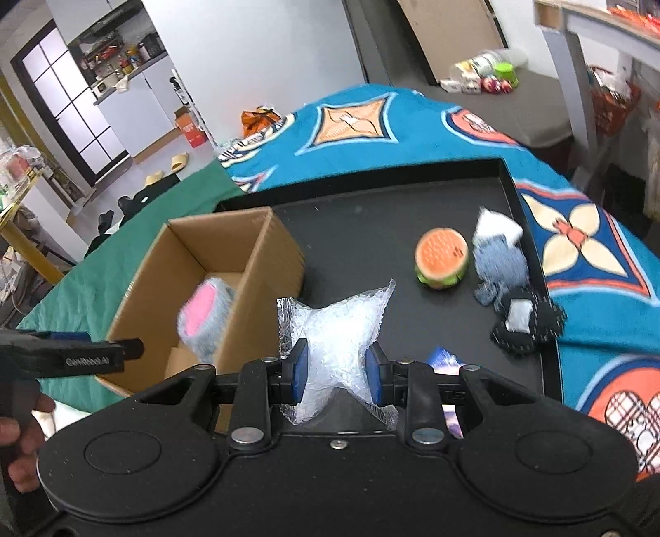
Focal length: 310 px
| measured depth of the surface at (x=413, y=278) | 0.28 metres |
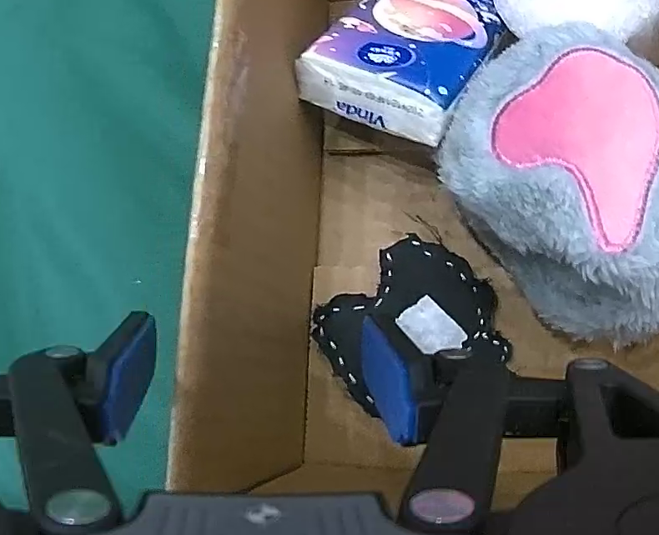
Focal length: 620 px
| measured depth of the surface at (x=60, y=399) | 0.08 metres |
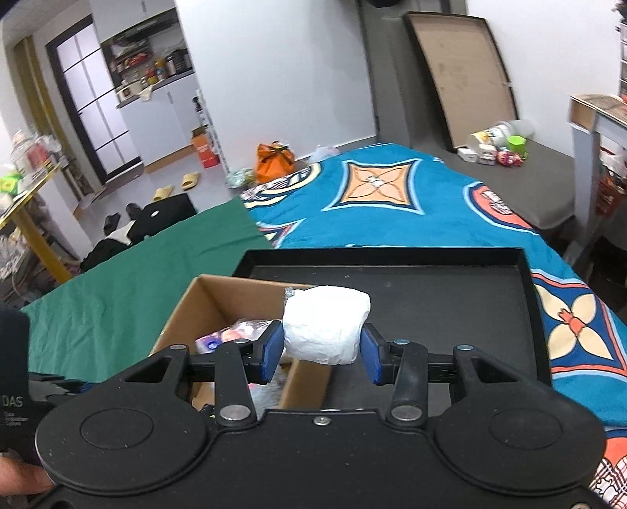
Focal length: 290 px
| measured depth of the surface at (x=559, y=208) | 0.41 metres |
